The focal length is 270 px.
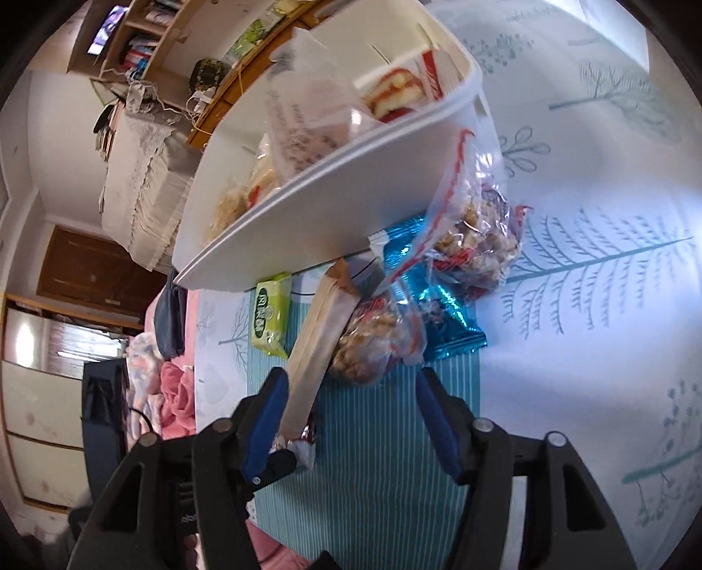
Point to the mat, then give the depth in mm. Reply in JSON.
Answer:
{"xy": [373, 461], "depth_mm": 153}

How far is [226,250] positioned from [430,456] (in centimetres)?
18.2

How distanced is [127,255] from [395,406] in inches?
137.82

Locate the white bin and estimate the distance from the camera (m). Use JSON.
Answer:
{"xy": [329, 206], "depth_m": 0.121}

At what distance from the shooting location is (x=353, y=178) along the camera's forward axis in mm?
99

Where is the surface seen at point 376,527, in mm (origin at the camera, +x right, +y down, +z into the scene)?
(17, 158, 138)

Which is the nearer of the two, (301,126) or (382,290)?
(301,126)

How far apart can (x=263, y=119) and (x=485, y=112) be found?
0.338 m

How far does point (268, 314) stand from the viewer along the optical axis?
225 millimetres

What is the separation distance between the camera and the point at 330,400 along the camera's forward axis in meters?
0.186

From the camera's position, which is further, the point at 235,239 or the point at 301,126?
the point at 235,239

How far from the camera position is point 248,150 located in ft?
1.105

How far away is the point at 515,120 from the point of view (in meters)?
0.125

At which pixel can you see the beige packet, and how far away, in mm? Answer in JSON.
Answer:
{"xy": [316, 342], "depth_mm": 151}

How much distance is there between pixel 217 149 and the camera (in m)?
0.301

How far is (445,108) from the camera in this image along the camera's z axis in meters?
0.062

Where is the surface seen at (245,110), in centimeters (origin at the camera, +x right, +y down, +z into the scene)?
(-14.3, -25.8, 27.2)

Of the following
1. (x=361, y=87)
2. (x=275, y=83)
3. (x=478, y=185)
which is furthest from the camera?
(x=361, y=87)

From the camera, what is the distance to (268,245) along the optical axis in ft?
0.538

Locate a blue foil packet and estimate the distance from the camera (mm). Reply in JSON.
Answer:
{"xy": [452, 320], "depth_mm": 126}

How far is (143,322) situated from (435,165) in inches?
131.81

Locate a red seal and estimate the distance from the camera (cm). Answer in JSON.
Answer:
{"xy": [458, 162], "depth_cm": 8.3}
